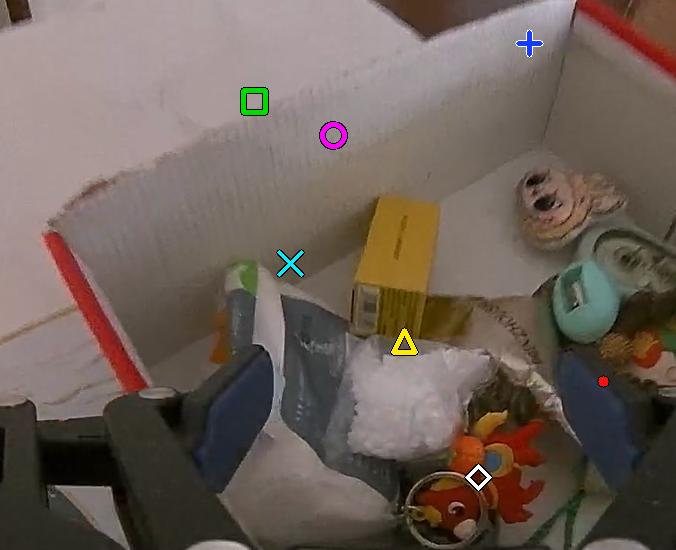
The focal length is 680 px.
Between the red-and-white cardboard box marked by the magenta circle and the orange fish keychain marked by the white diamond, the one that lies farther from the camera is the red-and-white cardboard box.
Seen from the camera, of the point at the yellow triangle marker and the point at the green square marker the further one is the point at the green square marker.
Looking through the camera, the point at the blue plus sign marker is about 31.4 centimetres away.
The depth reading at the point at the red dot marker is 10.7 centimetres.
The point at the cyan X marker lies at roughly 31.5 centimetres from the camera.
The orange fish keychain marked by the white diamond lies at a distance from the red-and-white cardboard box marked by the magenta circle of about 14.8 centimetres.
